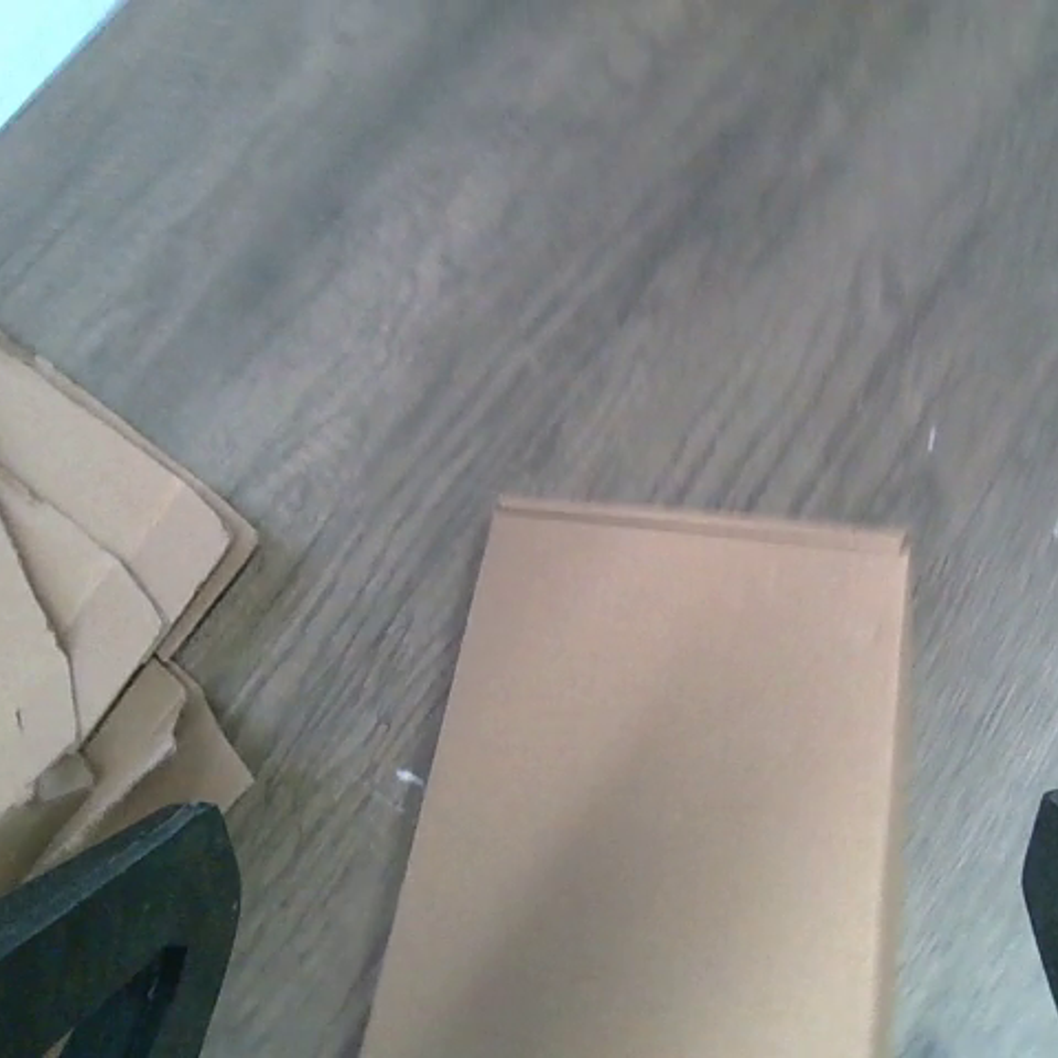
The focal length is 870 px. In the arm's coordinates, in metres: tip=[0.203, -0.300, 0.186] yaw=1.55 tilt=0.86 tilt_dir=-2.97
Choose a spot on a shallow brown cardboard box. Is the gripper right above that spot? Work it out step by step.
Shallow brown cardboard box: pixel (657, 847)
Spot straight below the gripper: (758, 881)
Offset right in the image ≈ -0.026 m
Offset up in the image ≈ 0.009 m
Image right, in the arm's axes = (cos(yaw), sin(yaw)) = (cos(1.55), sin(1.55)) = (0.021, 1.000)
Image up, in the arm's axes = (-sin(yaw), cos(yaw)) = (-1.000, 0.021)
Move = offset right × image right + offset up × image up = -0.026 × (0.021, 1.000) + 0.009 × (-1.000, 0.021) = (-0.010, -0.026) m
Goal = tip + move = (0.203, -0.300) + (-0.010, -0.026) = (0.193, -0.326) m
Length of the move = √((-0.010)² + (-0.026)²) = 0.028 m
Lined up (within 0.02 m)? 0.028 ≥ 0.02, so no
